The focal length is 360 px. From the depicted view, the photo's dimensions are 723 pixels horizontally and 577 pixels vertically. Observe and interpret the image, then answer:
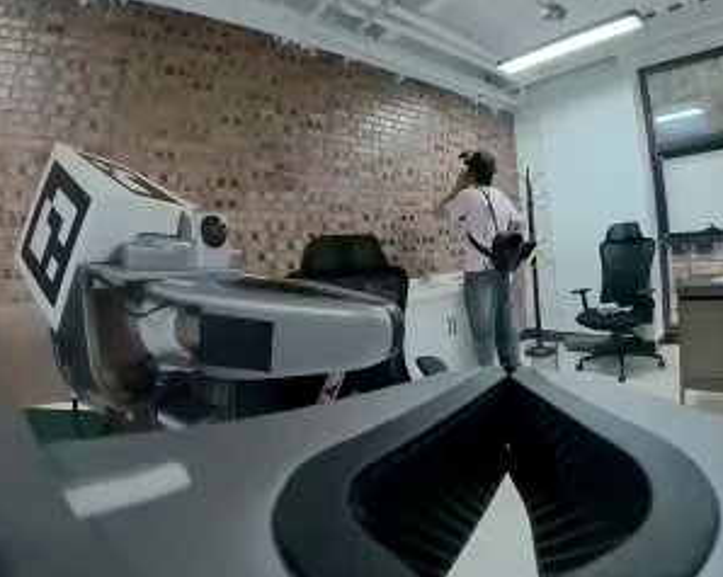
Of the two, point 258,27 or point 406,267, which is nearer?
point 258,27

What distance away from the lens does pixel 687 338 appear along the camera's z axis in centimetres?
149.2

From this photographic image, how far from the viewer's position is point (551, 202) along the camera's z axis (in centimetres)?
307.8

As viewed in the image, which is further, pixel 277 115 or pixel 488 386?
pixel 277 115

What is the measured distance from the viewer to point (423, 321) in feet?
7.708

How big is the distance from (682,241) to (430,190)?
224.5 cm

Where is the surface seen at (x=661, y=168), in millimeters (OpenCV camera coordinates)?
(2535, -966, 2309)

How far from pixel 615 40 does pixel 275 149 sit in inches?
114.73

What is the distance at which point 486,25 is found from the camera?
7.540 feet

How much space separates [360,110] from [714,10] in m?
2.923

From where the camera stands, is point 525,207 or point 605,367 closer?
point 605,367

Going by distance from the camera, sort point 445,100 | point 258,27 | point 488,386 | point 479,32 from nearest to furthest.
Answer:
point 488,386 → point 258,27 → point 479,32 → point 445,100

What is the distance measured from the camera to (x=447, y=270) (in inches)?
119.11

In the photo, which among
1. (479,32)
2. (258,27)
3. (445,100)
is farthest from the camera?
(445,100)

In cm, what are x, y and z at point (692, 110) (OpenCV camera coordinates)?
(269.9, -143.5, 194.7)

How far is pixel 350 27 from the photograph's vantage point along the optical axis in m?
2.254

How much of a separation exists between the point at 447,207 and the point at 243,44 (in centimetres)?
168.8

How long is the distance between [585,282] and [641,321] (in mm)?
816

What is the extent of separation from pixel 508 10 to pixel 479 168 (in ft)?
4.269

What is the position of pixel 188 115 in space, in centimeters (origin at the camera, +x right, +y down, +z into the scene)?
(-102.9, -89.2, 199.0)

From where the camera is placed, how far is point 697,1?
139.9 cm

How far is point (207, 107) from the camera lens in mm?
2032

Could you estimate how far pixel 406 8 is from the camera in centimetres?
198.8
